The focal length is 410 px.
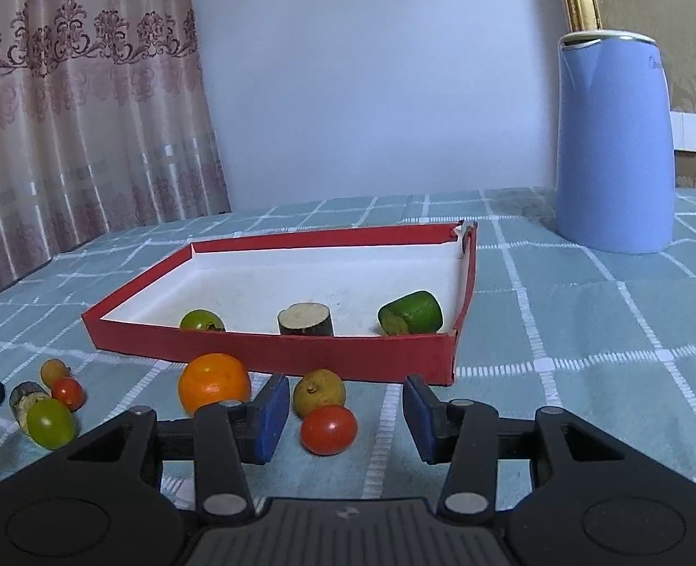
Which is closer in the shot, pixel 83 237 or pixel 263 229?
pixel 263 229

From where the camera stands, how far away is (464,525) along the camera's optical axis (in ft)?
0.175

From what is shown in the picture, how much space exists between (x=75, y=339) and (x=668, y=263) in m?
0.597

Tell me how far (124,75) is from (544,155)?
4.312ft

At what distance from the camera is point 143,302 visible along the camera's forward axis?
0.389 m

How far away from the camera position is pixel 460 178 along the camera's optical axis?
108.5cm

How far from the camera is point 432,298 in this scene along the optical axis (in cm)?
26.3

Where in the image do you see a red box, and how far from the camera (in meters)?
(263, 348), 0.247 meters

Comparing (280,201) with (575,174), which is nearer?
(575,174)

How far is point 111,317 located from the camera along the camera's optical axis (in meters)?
0.347

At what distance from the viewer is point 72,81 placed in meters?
0.889

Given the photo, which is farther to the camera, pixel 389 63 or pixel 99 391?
pixel 389 63

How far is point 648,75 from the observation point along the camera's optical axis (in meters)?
0.287

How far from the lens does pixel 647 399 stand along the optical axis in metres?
0.177

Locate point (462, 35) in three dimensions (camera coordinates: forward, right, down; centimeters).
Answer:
(90.6, 30.0, -64.4)

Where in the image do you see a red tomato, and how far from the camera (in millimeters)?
[329, 429], 187 millimeters

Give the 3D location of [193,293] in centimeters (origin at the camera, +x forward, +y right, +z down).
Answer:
(41.0, -16.0, 1.0)

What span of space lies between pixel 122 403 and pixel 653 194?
1.652ft

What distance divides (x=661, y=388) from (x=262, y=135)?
134.3cm
